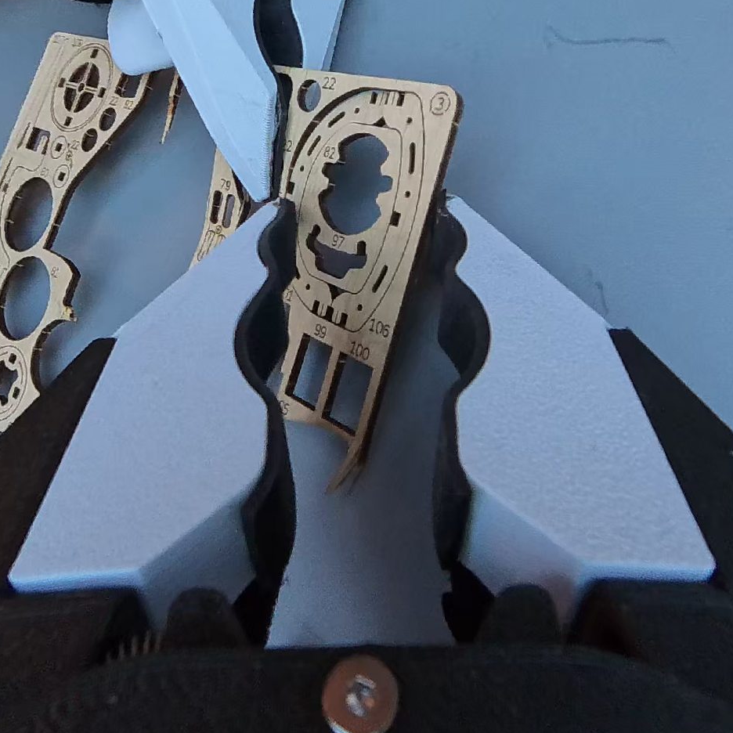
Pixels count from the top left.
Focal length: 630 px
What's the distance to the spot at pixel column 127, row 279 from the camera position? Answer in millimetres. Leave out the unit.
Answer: 194
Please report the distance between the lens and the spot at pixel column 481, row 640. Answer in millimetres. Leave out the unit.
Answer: 63
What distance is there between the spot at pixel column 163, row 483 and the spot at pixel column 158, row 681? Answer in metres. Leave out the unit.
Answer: 0.023
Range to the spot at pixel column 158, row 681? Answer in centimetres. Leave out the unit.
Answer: 5.7
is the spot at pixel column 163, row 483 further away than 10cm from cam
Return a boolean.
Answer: False
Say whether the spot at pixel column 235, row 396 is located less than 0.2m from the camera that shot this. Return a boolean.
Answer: True
